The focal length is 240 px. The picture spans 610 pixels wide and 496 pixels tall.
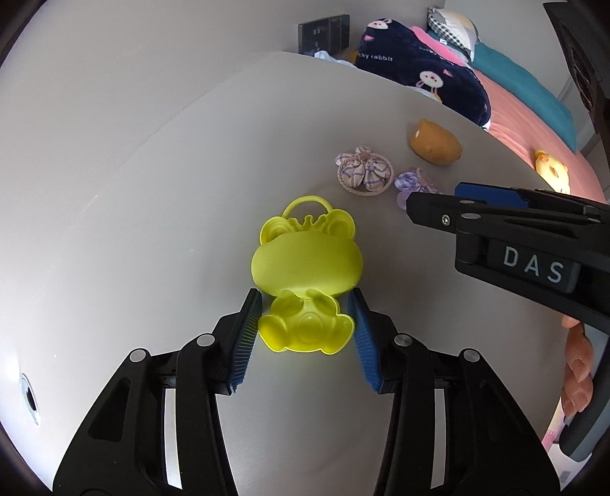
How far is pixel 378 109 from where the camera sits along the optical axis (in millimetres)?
195

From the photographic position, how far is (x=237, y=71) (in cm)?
22.9

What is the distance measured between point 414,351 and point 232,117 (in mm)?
222

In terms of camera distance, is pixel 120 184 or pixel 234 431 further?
pixel 120 184

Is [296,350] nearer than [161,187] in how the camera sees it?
Yes

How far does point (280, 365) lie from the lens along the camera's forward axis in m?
0.111

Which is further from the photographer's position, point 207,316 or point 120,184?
point 120,184

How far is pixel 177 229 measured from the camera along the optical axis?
0.468 ft

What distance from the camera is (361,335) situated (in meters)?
0.091

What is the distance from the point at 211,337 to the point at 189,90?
249mm

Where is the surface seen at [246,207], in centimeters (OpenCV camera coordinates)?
(-3.9, -2.3, 14.9)

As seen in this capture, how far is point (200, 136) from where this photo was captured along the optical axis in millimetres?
179

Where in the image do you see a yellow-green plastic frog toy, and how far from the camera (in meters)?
(305, 267), 0.105 meters

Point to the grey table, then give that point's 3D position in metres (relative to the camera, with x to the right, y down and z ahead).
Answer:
(152, 228), at (-0.110, -0.010, 0.143)

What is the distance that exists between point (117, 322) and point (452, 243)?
0.237m

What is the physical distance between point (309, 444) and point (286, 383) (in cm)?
4.0

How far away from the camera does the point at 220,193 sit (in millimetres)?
154

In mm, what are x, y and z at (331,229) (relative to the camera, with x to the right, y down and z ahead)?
(13, -7, 119)

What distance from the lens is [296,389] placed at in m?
0.106
